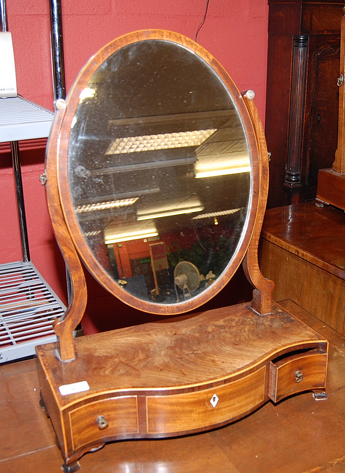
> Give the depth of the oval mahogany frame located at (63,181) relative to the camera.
The camera is 1.21 m from the oval mahogany frame located at (63,181).
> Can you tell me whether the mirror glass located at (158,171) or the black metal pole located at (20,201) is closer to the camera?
The mirror glass sits closer.
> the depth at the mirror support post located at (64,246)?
I'd estimate 1.24 m.
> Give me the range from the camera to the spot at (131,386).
Estimated at 1.24 m.
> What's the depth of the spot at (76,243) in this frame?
About 1.23 m from the camera.
